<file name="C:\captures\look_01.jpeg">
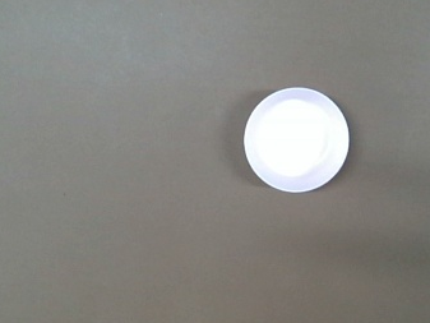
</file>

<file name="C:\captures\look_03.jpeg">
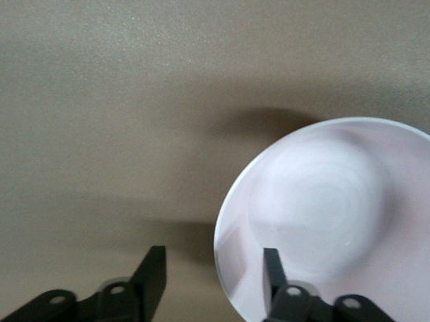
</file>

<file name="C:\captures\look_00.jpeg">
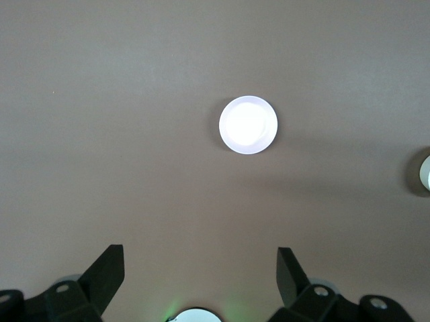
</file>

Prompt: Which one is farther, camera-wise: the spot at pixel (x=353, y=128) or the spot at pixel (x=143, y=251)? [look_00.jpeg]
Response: the spot at pixel (x=143, y=251)

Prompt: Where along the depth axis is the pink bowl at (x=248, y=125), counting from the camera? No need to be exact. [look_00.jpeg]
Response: approx. 58 centimetres

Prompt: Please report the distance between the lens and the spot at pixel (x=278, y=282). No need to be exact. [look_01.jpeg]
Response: approx. 63 centimetres

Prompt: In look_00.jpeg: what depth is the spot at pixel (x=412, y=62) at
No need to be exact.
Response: approx. 53 centimetres

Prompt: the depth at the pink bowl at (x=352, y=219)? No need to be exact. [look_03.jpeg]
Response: approx. 18 centimetres

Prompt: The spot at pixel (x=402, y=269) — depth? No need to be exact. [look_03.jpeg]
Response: approx. 17 centimetres

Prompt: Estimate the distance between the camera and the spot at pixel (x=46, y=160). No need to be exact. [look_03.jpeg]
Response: approx. 19 centimetres

